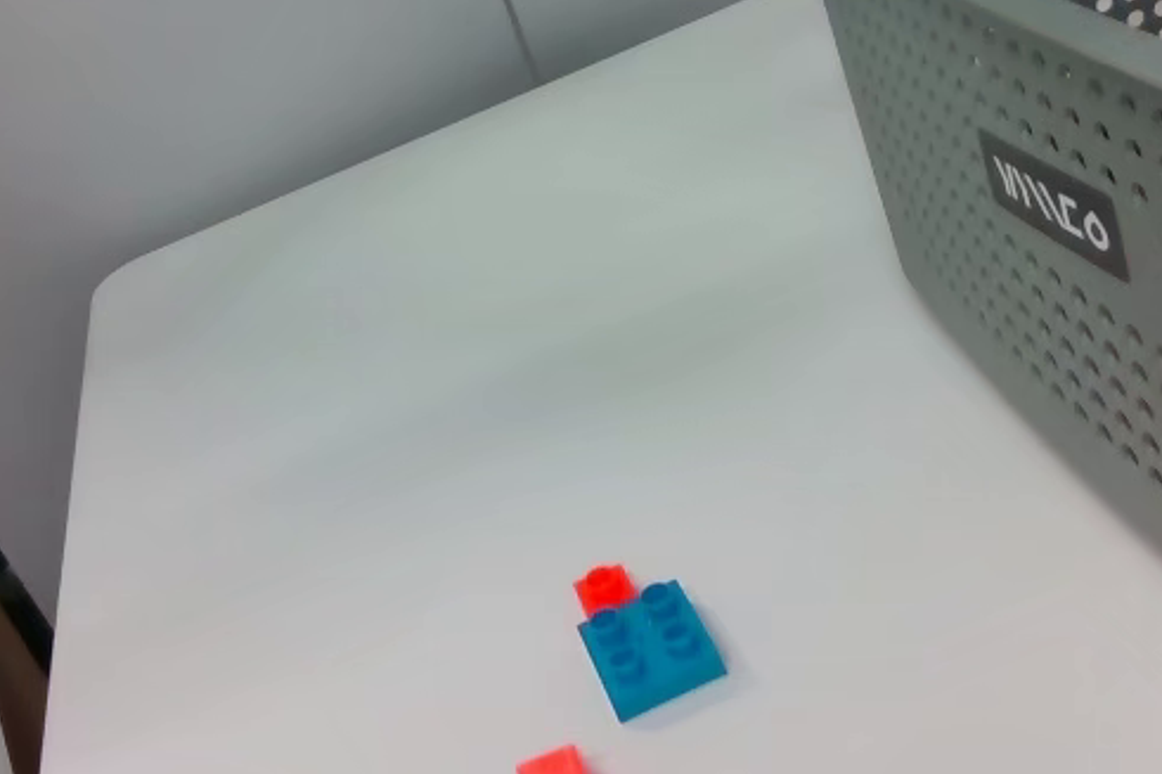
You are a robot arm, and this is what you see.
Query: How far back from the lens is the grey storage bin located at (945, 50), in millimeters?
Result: 359 mm.
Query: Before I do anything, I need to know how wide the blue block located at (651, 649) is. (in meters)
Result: 0.030 m.
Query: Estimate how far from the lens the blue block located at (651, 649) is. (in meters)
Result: 0.393 m.
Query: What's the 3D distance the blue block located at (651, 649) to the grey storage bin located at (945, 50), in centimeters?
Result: 17.7 cm.
